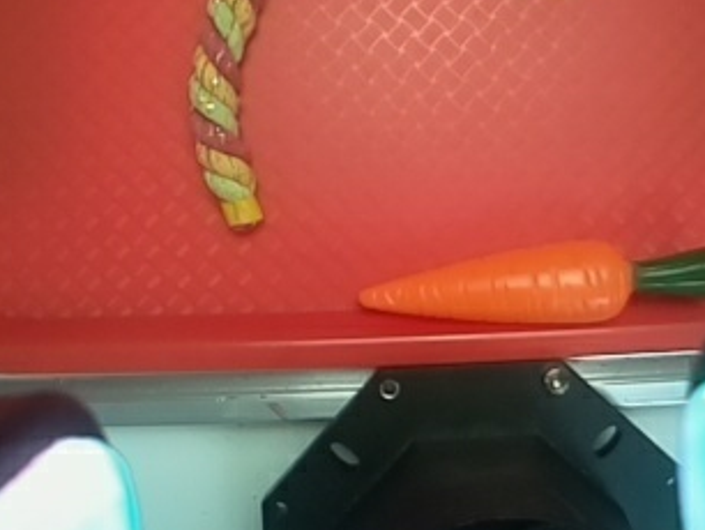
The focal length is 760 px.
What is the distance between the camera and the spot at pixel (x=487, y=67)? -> 11.0 in
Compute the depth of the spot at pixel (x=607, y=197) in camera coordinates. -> 11.0 in
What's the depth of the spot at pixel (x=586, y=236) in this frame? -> 11.1 in
